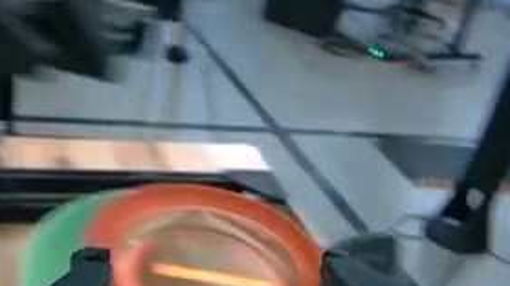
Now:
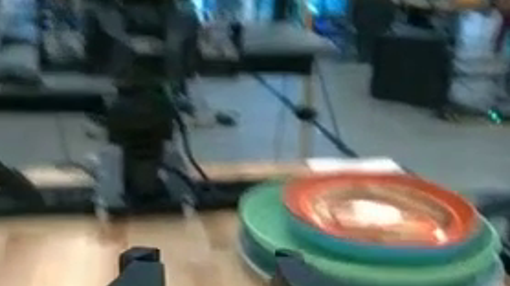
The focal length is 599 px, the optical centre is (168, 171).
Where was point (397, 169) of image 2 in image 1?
[257, 165]
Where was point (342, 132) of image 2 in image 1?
[228, 54]
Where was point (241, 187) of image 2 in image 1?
[54, 186]
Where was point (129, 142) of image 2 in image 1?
out of view
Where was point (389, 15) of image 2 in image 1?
out of view
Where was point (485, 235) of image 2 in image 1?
out of view
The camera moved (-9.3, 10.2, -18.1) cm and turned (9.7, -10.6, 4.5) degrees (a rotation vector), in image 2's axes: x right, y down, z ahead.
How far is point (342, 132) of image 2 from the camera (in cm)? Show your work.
Match in image 1: (228, 54)
Lens distortion: small
With the camera's turn undone = (228, 54) rotated by (-9.7, 10.6, -4.5) degrees = (336, 146)
Shift in y = 146 - 132 = 14 px
Pixels from centre = 146 - 171 = -25 px
Depth = (focal length · move down - pixels from centre · move ahead) / shift = (599 · 10.2 - (-25) · (-18.1)) / 14 = (6109.8 - 452.5) / 14 = 5657.3 / 14 = 404.1 cm
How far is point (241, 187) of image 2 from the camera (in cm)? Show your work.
Match in image 1: (54, 186)
Lens distortion: small
With the camera's turn undone = (54, 186) rotated by (-9.7, 10.6, -4.5) degrees = (171, 293)
Shift in y = 293 - 187 = 106 px
Pixels from centre = 293 - 171 = 122 px
Depth = (focal length · move down - pixels from centre · move ahead) / shift = (599 · 10.2 - 122 · (-18.1)) / 106 = (6109.8 - (-2208.2)) / 106 = 8318 / 106 = 78.5 cm
